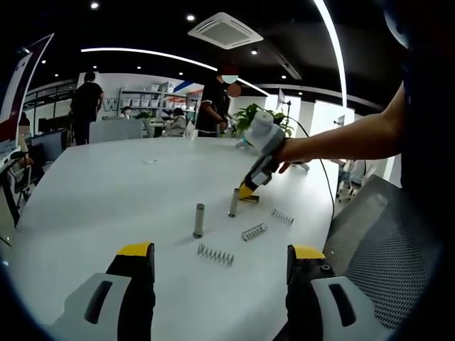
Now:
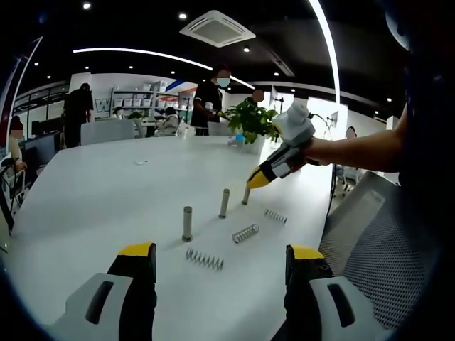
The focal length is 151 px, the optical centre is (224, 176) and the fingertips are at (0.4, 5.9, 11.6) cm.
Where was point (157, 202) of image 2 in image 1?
[167, 200]
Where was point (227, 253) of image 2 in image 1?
[236, 250]
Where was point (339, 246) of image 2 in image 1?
[343, 247]
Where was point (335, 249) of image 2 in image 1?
[339, 250]
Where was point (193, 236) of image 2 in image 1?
[203, 233]
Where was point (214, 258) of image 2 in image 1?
[224, 254]
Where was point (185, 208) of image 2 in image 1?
[198, 205]
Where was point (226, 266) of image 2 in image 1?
[235, 262]
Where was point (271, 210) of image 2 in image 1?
[279, 211]
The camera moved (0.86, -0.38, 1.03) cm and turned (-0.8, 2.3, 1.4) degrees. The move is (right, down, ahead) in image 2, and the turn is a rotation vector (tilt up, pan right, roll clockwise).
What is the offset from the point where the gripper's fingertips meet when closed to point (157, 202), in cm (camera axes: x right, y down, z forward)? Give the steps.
Match in image 1: (167, 200)
Lens distortion: small
Without the rotation = (167, 200) rotated by (0.8, -2.3, -1.4) degrees = (161, 200)
Parallax in x = 161 - 157 = 4 px, too small to triangulate
Estimated depth: about 29.7 cm
Right of the camera: about -14.3 cm
Down from the camera: about 5.4 cm
From the fingertips = (right, down, depth) - fingertips = (-14.3, 5.4, 29.7) - (0.4, 5.9, 11.6) = (-14.7, -0.5, 18.1) cm
Between the fingers? no
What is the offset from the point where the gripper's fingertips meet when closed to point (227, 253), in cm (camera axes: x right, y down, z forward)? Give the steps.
Match in image 1: (236, 250)
Lens distortion: small
Without the rotation = (236, 250) rotated by (0.8, -2.3, -1.4) degrees = (232, 247)
Parallax in y = 247 - 253 = -6 px, too small to triangulate
Estimated depth: about 20.3 cm
Right of the camera: about 0.4 cm
Down from the camera: about 11.4 cm
From the fingertips = (right, down, depth) - fingertips = (0.4, 11.4, 20.3) - (0.4, 5.9, 11.6) = (0.0, 5.5, 8.7) cm
Between the fingers? no
